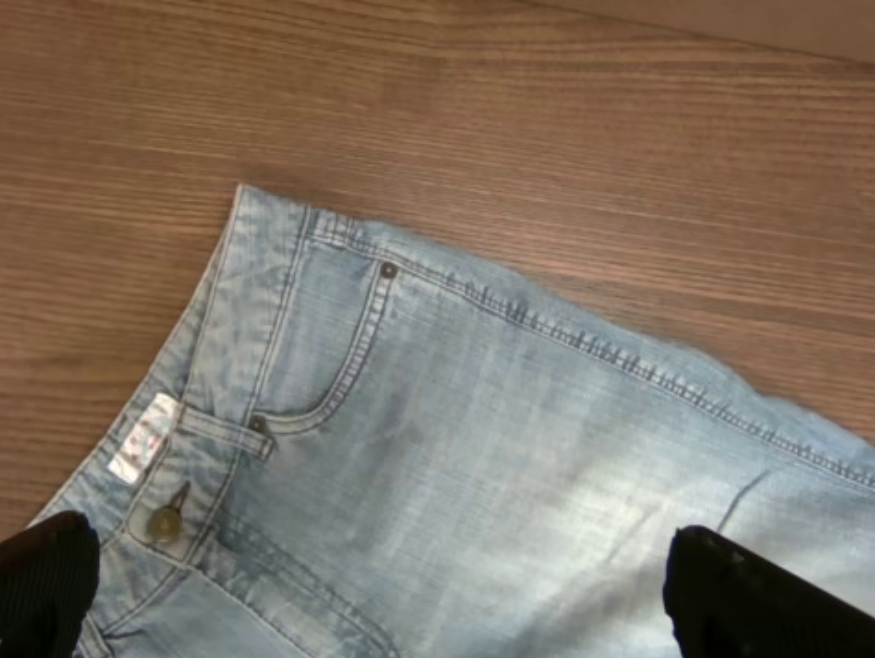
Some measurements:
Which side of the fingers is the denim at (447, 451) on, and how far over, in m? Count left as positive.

-0.036

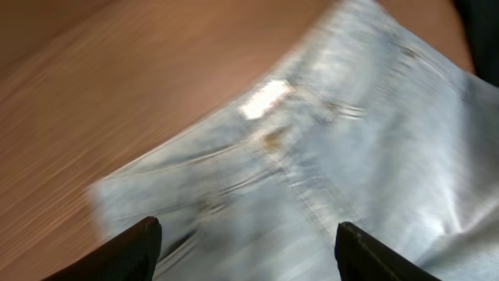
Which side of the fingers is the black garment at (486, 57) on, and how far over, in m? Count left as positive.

-0.270

